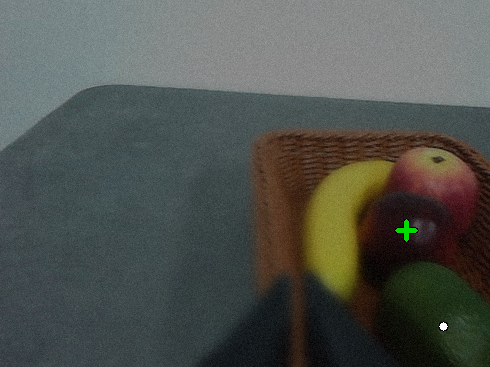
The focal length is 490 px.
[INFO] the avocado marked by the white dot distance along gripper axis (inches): 3.7
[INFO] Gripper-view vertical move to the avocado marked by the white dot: down
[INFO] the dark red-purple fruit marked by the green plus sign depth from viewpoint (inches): 12.2
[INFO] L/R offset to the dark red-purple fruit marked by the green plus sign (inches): right 2.6
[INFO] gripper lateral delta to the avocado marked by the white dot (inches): right 2.8
